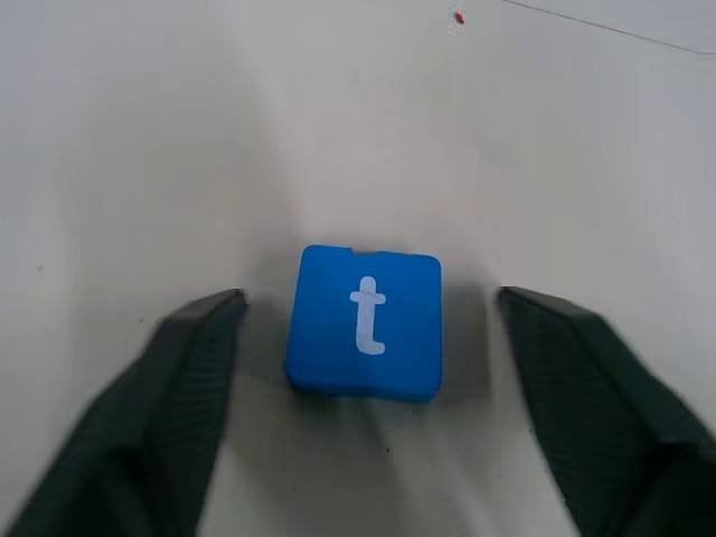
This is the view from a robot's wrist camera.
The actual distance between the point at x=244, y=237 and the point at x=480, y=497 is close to 8.3 cm.
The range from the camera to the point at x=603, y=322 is 7.4 cm.
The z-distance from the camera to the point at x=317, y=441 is 9.8 cm.
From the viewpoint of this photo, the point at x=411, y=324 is 9.6 cm away.
